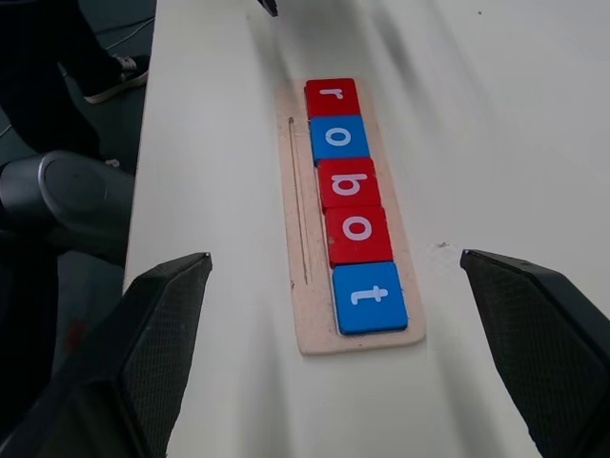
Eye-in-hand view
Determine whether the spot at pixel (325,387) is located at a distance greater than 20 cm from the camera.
no
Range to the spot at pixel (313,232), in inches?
roughly 7.3 in
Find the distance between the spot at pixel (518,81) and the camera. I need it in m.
roughly 0.239 m
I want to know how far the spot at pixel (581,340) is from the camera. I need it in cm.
roughly 6.1 cm
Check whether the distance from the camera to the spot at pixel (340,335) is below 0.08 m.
no
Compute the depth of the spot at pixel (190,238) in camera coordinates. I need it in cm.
roughly 18.8 cm
